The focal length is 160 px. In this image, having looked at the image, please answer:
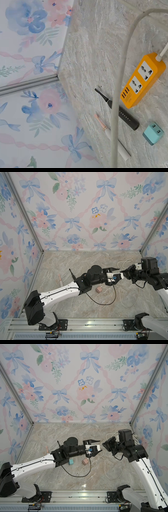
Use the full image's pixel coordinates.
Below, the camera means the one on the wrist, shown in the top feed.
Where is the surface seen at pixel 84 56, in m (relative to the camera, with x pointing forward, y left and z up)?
(0.660, -0.006, 0.097)

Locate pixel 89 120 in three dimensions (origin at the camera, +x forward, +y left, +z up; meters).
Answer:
(0.768, -0.027, -0.161)

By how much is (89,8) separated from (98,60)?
15.2cm

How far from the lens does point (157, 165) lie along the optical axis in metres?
0.433

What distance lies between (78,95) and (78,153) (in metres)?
0.296

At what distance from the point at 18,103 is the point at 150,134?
72.5cm

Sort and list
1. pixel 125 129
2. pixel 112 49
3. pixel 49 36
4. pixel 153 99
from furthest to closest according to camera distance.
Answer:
pixel 49 36, pixel 125 129, pixel 112 49, pixel 153 99

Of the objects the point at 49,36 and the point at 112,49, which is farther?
the point at 49,36

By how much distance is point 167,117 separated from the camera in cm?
37.1

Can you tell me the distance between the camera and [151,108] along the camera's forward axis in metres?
0.409

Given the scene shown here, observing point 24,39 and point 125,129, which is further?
point 24,39

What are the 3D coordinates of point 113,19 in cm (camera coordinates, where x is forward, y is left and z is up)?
(46.8, -8.5, 16.7)

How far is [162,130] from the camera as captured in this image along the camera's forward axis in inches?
15.38

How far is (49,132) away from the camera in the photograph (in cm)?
88.0

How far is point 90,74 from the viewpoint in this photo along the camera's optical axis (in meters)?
0.656

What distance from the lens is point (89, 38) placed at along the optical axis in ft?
1.968

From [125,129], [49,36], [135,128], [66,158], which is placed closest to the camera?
[135,128]

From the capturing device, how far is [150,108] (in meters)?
0.415

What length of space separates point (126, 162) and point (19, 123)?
21.89 inches

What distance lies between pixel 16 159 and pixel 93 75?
0.503m

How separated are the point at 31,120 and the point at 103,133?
404 millimetres

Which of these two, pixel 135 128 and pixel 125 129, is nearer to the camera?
pixel 135 128

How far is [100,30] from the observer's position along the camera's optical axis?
53.3 cm
